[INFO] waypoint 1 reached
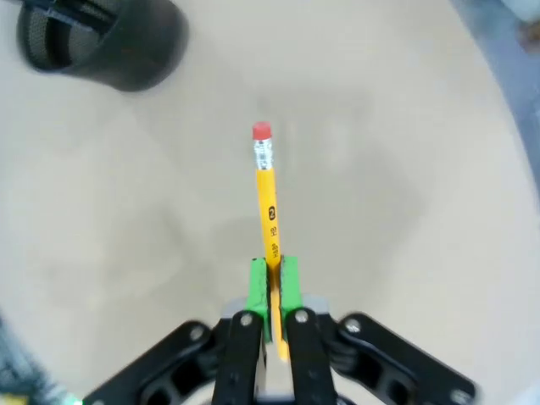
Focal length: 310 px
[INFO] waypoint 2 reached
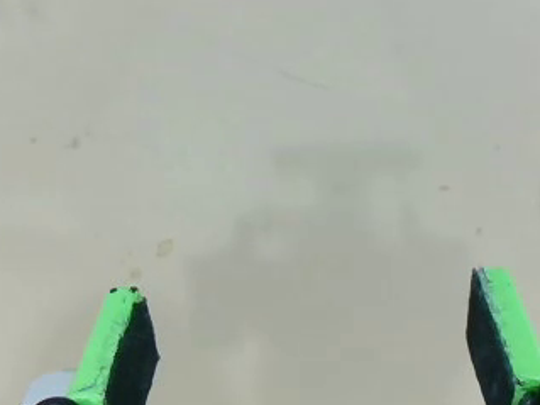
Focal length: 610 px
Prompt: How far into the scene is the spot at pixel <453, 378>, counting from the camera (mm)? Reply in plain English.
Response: It's roughly 351 mm from the lens.

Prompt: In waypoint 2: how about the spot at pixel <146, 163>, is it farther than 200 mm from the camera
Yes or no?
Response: yes

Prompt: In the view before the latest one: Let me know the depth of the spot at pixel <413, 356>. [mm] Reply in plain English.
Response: Its depth is about 77 mm.

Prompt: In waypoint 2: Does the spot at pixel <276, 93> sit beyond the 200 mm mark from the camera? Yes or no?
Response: yes

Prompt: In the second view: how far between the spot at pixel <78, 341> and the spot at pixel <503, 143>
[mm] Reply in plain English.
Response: About 275 mm, straight-line.

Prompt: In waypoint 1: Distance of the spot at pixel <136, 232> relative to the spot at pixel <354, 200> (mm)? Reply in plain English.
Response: roughly 178 mm

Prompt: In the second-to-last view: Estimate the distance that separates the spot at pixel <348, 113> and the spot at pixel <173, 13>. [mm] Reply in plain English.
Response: Roughly 141 mm in a straight line.

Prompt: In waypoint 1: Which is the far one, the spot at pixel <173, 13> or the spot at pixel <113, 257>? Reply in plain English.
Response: The spot at pixel <113, 257> is the farther one.

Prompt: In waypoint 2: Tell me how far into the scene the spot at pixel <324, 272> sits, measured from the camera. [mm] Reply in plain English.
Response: Roughly 345 mm.

